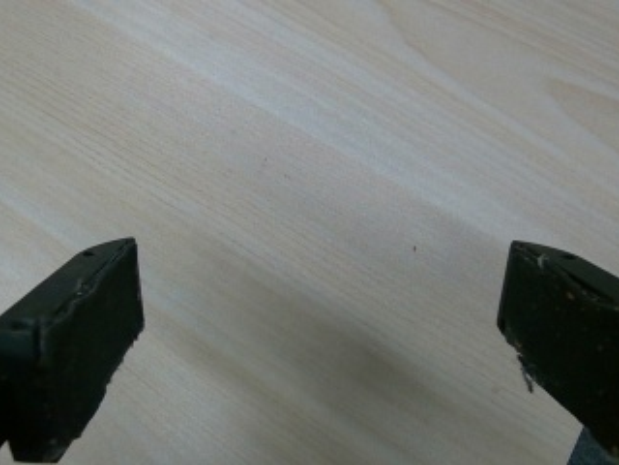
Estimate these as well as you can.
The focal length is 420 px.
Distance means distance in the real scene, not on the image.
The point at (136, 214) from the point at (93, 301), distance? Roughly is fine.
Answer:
approximately 0.08m
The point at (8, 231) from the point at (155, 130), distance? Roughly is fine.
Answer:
approximately 0.06m
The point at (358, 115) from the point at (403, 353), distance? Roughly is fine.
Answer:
approximately 0.09m
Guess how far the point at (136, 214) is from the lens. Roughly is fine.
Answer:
approximately 0.15m
